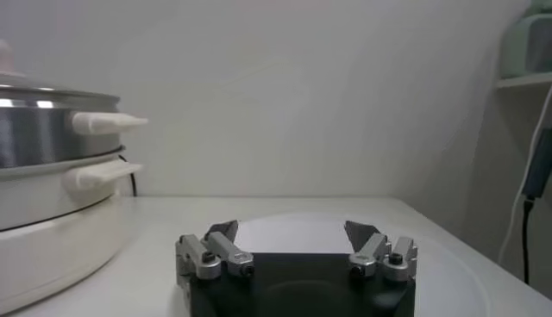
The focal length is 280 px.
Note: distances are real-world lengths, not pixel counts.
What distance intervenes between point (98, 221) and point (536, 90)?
0.888 metres

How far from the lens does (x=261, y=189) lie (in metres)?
0.674

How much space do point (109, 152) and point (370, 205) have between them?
513mm

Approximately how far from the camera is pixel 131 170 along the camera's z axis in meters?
0.357

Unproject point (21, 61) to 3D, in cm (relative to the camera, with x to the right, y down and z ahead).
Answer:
(-57.6, -21.9, 62.7)

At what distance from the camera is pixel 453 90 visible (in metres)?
0.642

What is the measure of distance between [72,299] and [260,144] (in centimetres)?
43.7

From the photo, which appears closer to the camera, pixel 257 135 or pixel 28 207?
pixel 28 207

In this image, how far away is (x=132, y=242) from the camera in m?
0.439

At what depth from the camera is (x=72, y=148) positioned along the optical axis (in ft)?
0.996

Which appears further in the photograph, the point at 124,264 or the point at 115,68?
the point at 115,68

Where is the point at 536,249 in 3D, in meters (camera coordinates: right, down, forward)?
(0.658, 0.229, 0.716)

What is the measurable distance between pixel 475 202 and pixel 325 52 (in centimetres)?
51.7

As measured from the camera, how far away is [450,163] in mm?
672

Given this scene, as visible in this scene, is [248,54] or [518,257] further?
[518,257]

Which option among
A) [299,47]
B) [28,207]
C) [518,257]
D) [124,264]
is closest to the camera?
[28,207]

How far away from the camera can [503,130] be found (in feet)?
2.171

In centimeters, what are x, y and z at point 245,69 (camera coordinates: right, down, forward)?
(-7.5, -20.0, 62.5)

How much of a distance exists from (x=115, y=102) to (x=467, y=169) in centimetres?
74.6

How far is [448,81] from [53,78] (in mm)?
895

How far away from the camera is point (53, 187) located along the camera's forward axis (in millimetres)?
292

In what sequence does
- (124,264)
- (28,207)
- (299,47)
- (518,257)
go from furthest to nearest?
(518,257)
(299,47)
(124,264)
(28,207)

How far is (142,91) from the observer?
0.635 metres
